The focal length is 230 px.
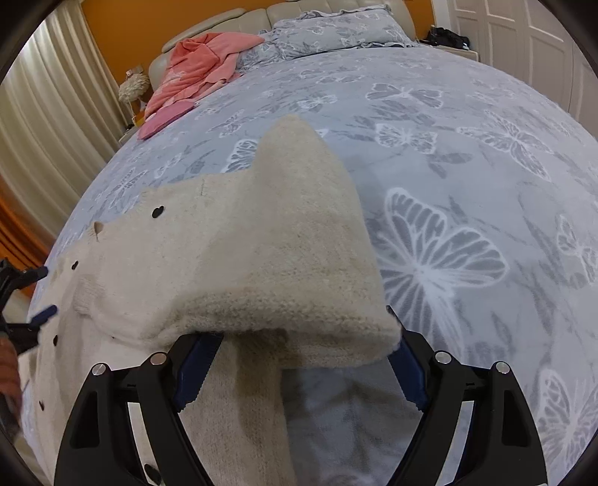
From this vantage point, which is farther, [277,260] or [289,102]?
[289,102]

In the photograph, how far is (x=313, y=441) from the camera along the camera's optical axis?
8.7 centimetres

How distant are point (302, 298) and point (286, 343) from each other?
1.50 inches

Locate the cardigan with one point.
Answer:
(261, 243)

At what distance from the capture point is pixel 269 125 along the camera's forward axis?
1.008 feet

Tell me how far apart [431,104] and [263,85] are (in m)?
0.48

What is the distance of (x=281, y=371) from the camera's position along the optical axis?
11.3 centimetres

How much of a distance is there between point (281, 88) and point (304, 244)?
527 mm

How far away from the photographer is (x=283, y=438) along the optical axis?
0.09 m

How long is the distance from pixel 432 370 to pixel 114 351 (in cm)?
22.7

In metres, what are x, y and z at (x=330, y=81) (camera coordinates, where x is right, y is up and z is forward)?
(0.064, 0.371, 0.404)

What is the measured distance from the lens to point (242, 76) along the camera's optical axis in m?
0.79

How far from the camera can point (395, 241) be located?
5.58 inches

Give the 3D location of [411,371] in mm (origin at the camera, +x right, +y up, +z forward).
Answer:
(41, -45, 71)

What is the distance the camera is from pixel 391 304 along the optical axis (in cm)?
12.0

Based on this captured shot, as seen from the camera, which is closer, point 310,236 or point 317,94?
point 310,236

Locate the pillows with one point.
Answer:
(336,29)

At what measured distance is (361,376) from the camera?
0.333ft

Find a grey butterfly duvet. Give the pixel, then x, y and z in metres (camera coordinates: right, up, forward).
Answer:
(448,149), at (0.150, 0.104, 0.184)

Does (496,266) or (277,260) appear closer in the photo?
(277,260)
